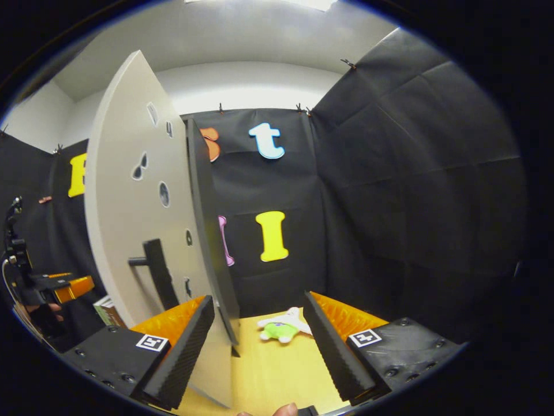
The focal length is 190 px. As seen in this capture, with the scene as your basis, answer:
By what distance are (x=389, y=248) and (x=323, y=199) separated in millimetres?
543

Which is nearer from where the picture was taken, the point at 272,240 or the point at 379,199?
the point at 379,199

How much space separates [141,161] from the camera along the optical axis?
190mm

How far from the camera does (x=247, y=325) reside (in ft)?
2.235

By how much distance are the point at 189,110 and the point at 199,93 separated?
0.612ft

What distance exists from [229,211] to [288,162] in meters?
0.474

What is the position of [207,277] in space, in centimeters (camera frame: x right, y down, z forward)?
(-17.3, 20.2, 41.7)

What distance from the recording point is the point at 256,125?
1.026 metres

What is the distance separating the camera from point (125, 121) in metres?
0.142

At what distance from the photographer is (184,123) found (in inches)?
16.96

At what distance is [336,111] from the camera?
822 millimetres

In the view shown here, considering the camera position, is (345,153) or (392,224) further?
(345,153)

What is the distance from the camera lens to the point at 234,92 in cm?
105.4

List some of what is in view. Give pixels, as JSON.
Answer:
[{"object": "table", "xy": [270, 370]}]

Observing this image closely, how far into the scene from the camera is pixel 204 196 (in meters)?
0.502

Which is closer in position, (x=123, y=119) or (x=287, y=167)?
(x=123, y=119)

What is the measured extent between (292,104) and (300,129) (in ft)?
0.908

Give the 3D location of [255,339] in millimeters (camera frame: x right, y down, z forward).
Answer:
(-66, 599, 566)
